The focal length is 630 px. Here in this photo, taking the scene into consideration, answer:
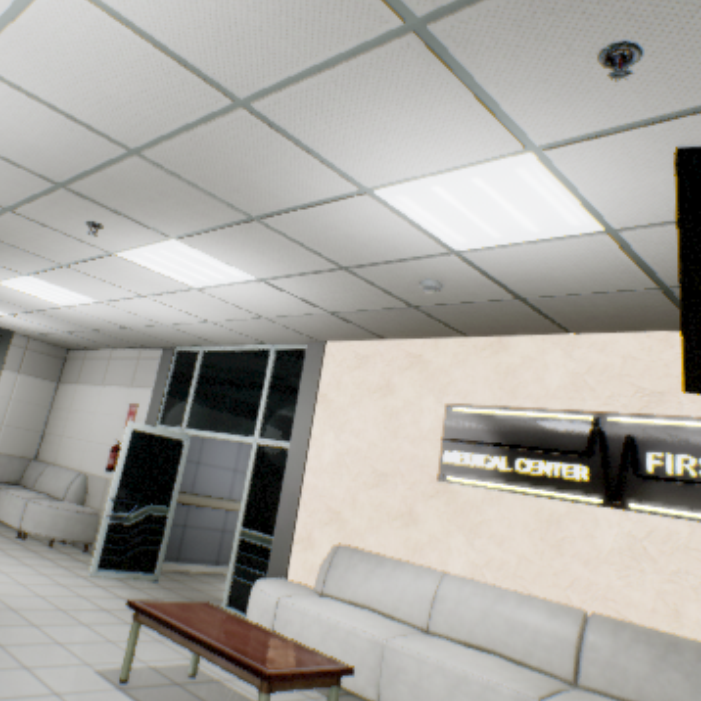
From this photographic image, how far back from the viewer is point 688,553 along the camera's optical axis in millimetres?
4986

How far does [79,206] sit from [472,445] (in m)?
4.08

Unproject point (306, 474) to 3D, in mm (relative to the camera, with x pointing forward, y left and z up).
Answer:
(7398, 550, -1381)

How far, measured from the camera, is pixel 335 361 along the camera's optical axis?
24.8 ft

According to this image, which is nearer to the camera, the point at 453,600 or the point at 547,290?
the point at 547,290

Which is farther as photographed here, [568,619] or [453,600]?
[453,600]

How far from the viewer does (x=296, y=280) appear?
5.53 meters

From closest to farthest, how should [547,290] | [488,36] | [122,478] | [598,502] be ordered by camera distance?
[488,36] → [547,290] → [598,502] → [122,478]

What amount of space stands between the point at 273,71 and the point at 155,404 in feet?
25.9

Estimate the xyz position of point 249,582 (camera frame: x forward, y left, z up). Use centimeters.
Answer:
(761, 123, -266)

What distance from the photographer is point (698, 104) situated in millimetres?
2559

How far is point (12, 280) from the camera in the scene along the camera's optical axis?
7215mm

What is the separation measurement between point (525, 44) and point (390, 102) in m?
0.65

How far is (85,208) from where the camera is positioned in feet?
14.9

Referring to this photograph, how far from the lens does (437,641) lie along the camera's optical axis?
5350mm

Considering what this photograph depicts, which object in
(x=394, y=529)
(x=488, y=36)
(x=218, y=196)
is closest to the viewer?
(x=488, y=36)

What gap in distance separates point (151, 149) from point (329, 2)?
1.69m

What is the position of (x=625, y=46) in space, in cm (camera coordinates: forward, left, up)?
(226, -97, 110)

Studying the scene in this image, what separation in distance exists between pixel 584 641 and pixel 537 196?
11.0ft

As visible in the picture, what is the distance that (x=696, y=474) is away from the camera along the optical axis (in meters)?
5.01

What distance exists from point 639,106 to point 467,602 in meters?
4.30

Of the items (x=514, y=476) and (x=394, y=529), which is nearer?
(x=514, y=476)

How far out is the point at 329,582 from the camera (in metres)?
6.45
